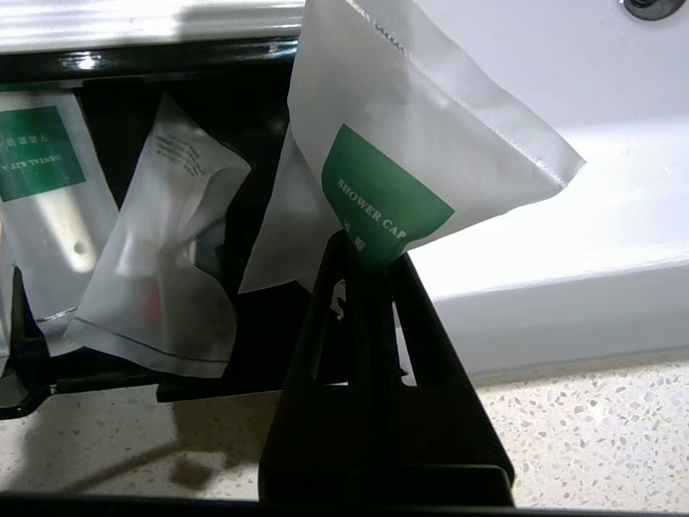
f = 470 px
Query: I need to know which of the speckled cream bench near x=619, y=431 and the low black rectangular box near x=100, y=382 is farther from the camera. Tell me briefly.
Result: It's the speckled cream bench.
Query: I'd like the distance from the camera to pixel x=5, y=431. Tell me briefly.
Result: I'd say 20.8 centimetres.
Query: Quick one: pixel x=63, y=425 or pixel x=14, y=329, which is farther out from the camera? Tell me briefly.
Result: I'd go with pixel x=63, y=425.
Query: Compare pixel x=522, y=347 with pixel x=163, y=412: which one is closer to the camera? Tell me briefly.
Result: Pixel x=163, y=412 is nearer the lens.
